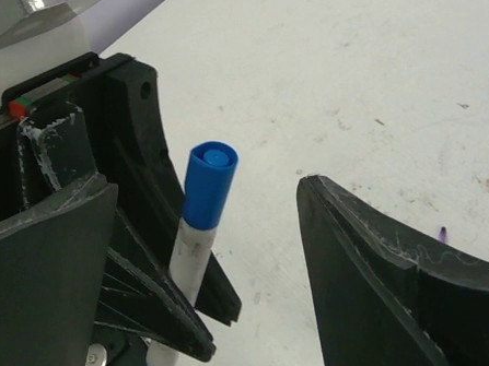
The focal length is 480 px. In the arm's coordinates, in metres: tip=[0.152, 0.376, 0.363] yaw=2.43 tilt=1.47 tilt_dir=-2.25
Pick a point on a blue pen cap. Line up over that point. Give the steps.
Blue pen cap: pixel (214, 160)
Spot straight below the gripper: (216, 200)
Error right in the picture ≈ 0.002 m
Error up in the picture ≈ 0.011 m
Picture right, in the arm's axes = (cos(yaw), sin(yaw)) = (cos(2.43), sin(2.43)) = (-0.757, 0.653)
Picture up, in the arm's axes = (-sin(yaw), cos(yaw)) = (-0.653, -0.757)
Move = error right · picture right + error up · picture up = 0.002 · (-0.757, 0.653) + 0.011 · (-0.653, -0.757) = (-0.009, -0.007) m
Goal = tip + move = (0.152, 0.376) + (-0.009, -0.007) = (0.143, 0.369) m
Distance to move = √((-0.009)² + (-0.007)²) = 0.011 m
Lined up before the move (within 0.02 m)? 0.011 < 0.02, so yes
